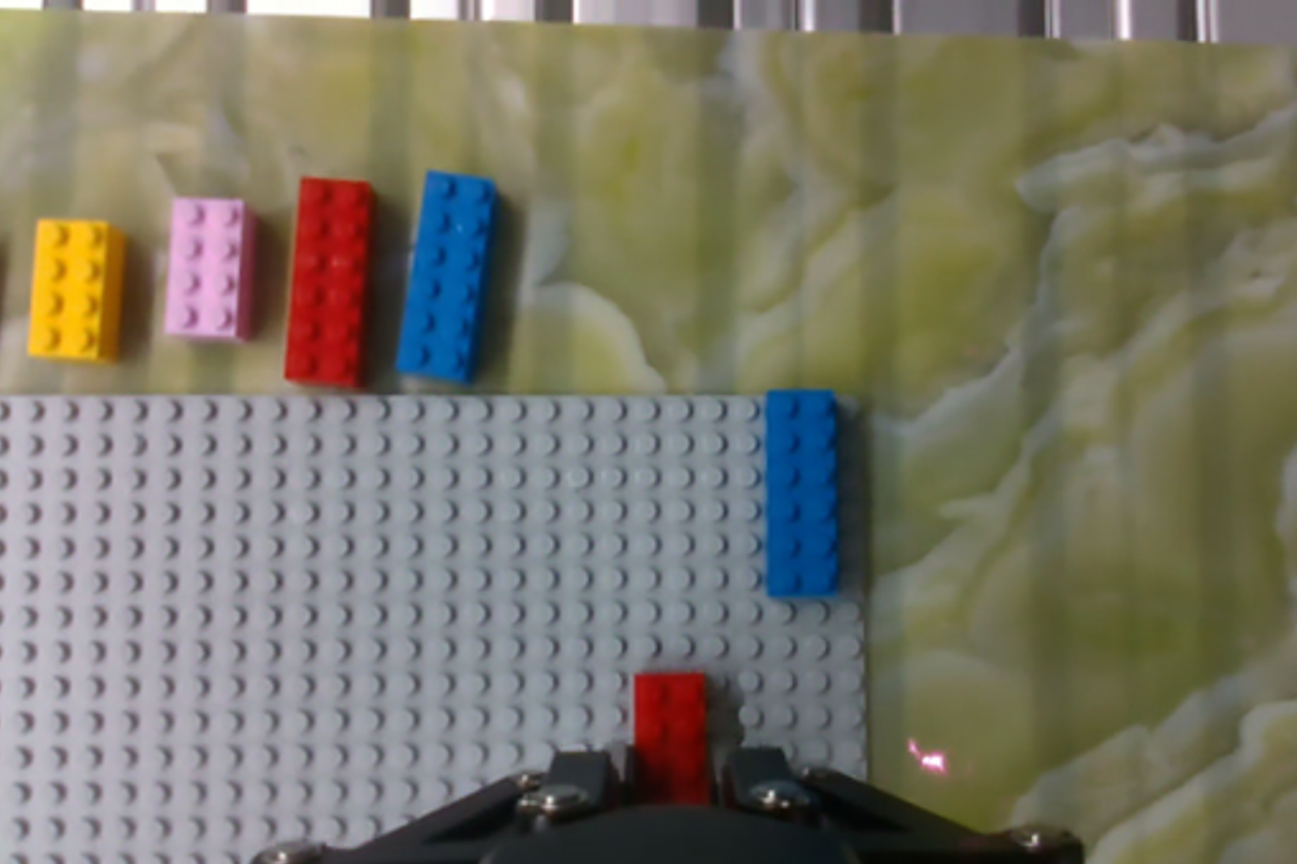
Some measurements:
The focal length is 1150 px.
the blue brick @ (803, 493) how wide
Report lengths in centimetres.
1.6 centimetres

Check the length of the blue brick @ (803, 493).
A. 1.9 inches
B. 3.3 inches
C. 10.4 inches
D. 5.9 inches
A

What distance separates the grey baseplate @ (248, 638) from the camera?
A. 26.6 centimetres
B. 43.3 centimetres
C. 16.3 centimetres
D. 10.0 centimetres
A

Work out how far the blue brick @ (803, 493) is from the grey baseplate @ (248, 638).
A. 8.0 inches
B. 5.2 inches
B

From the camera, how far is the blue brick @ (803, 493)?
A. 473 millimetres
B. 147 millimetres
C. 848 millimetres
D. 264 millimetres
D

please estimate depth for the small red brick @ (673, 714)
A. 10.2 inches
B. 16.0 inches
A

